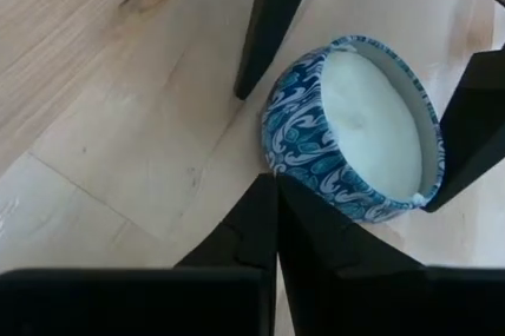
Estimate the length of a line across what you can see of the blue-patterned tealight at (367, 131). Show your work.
True span: about 6.0 cm
Endpoints: (279, 77), (442, 177)
Span in the image = sqrt((442 - 279)^2 + (177 - 77)^2) = 191 px
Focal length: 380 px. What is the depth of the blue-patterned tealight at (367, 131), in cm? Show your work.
Distance = focal length * true span / span in the image = 380 * 6.0 / 191 = 11.9 cm
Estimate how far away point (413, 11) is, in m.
0.236
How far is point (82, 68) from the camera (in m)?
0.114
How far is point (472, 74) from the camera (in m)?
0.136
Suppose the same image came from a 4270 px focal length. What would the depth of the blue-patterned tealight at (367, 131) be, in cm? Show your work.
Distance = focal length * true span / span in the image = 4270 * 6.0 / 191 = 134.1 cm
